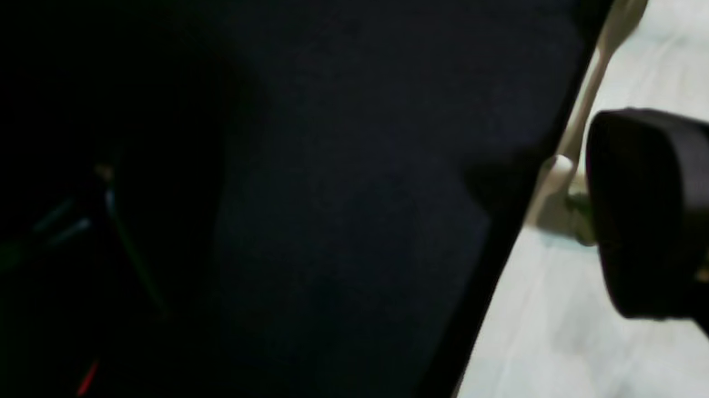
(1) Give the depth of the spot at (522, 324) relative to the camera.
Solution: 21.9 centimetres
(2) How much distance separates the camera from the spot at (587, 89)?
Solution: 21.1 centimetres
(3) From the camera, how far is the spot at (251, 131)?
Solution: 23.9 centimetres
(4) In this image, is the spot at (514, 304) over 10 centimetres away from the camera? Return a boolean.
Solution: True
(5) What is the distance between the camera and the spot at (471, 155)?
Solution: 22.1 centimetres
(6) Estimate the camera's range to the spot at (520, 61).
Solution: 21.6 centimetres
(7) Say the depth of the spot at (552, 31).
Solution: 21.3 centimetres
